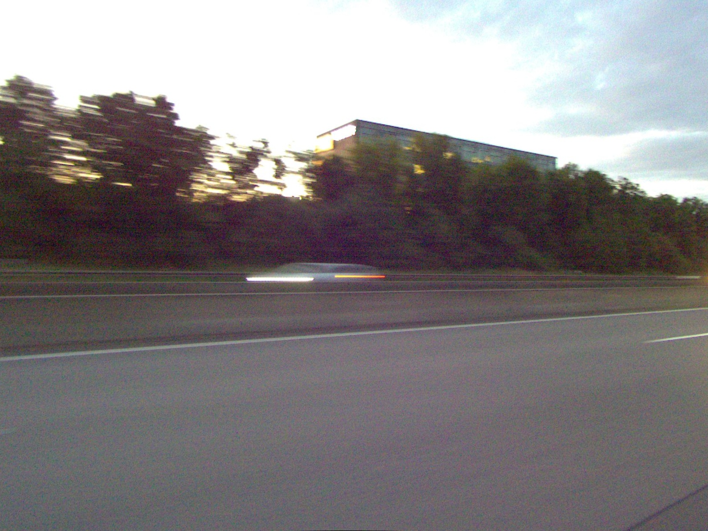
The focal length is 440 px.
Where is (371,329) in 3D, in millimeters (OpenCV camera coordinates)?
(418, 1454, 10257)

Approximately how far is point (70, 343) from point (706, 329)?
14399 millimetres

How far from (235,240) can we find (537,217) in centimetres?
3858

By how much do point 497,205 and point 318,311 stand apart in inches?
1955

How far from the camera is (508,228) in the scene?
2104 inches

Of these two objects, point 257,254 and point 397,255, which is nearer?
point 257,254

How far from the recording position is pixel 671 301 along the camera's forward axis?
61.1ft

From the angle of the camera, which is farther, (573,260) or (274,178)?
(573,260)

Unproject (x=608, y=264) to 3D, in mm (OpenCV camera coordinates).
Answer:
(34422, -49, 59001)

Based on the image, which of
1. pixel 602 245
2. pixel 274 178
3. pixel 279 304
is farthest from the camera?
pixel 602 245

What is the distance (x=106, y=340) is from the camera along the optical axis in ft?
25.1

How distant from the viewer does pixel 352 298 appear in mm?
10499

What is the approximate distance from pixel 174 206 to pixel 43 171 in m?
8.68

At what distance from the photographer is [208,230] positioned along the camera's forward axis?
131ft

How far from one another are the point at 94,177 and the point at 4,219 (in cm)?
569

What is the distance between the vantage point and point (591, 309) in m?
15.4

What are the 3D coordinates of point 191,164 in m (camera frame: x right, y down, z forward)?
(-11.49, -6.90, 30.89)

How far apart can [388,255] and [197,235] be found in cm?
1741

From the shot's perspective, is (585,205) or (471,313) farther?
(585,205)

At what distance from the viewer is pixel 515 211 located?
5491cm

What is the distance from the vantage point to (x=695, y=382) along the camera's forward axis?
19.3 ft

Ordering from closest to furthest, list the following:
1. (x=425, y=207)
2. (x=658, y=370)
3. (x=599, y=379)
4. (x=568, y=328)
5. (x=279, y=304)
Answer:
(x=599, y=379), (x=658, y=370), (x=279, y=304), (x=568, y=328), (x=425, y=207)

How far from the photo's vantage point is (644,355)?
7.79 meters
